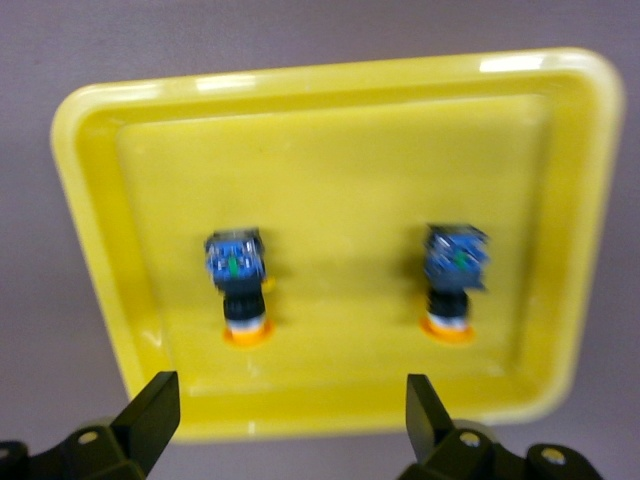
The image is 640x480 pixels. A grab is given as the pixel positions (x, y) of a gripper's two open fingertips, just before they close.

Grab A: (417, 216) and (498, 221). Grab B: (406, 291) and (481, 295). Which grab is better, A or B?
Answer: B

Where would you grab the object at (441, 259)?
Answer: [[408, 280], [487, 280]]

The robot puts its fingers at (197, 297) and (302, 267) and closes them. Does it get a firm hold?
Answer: Yes

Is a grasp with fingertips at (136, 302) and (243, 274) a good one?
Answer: No

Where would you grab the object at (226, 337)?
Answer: [[210, 286], [286, 278]]

